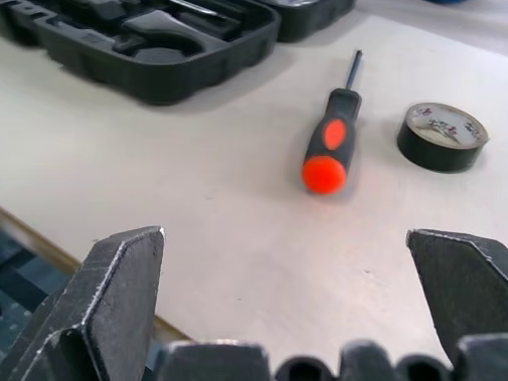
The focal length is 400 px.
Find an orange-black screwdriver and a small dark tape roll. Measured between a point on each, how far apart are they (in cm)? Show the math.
Orange-black screwdriver: at (329, 154), depth ≈ 21.6 cm
Small dark tape roll: at (441, 139), depth ≈ 24.6 cm
Offset across the image ≈ 7.6 cm
Depth offset = 24.6 − 21.6 = 3.0 cm
Total distance = √(offset across the image² + depth offset²) = √(7.6² + 3.0²) = 8.2 cm
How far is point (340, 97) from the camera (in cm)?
26.5
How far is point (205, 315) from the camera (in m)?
0.164
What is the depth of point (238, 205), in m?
0.211
